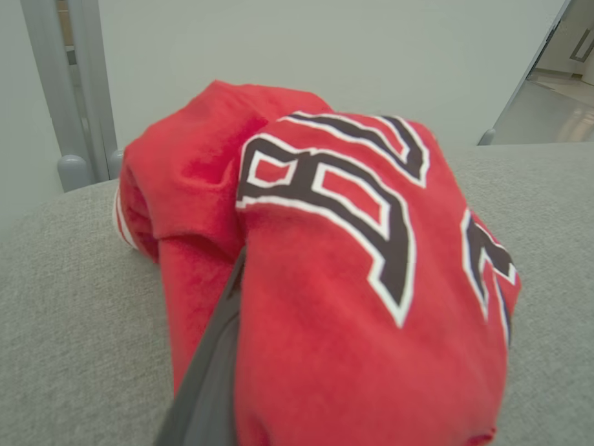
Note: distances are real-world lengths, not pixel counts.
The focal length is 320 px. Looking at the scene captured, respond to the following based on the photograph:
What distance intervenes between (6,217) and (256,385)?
1.824 ft

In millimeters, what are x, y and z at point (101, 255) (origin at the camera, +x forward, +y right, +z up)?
(156, -103, -17)

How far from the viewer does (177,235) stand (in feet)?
0.300

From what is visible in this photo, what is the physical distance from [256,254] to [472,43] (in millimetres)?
792

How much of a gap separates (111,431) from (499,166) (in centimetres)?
36.6

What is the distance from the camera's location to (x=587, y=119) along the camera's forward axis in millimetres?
2499

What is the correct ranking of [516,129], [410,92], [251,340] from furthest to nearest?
[516,129]
[410,92]
[251,340]

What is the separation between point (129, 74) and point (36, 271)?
0.343 metres

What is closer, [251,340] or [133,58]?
[251,340]

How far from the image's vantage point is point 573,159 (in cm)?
39.5

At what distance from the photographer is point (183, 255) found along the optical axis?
90mm

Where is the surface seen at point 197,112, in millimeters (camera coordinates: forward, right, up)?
(112, -36, 40)

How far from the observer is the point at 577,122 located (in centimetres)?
236.8

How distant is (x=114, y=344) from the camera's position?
121mm

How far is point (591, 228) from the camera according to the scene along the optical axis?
0.837ft

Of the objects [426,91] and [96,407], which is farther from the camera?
[426,91]

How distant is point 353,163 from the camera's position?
88 mm

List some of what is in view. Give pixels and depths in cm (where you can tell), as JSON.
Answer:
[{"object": "lettered red jersey", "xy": [333, 265]}, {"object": "bright doorway", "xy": [580, 103], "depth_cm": 291.2}]
